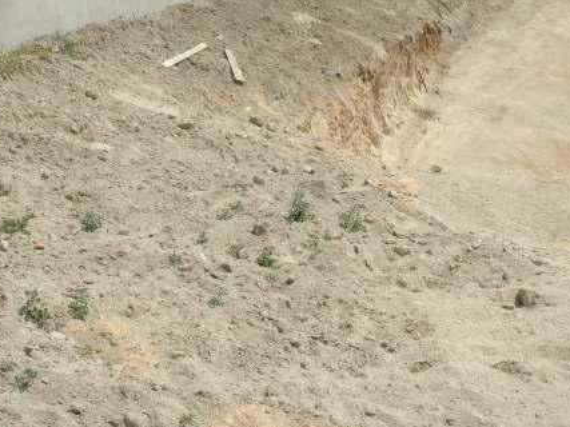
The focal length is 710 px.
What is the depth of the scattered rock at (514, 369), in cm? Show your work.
Opposite edges: (491, 364), (532, 373)
Physical span ≈ 28.5 cm
Apparent span = √((532 - 491)² + (373 - 364)²) = 42 px
Depth = focal length · physical span / apparent span = 710 · 28.5 / 42 = 481.8 cm
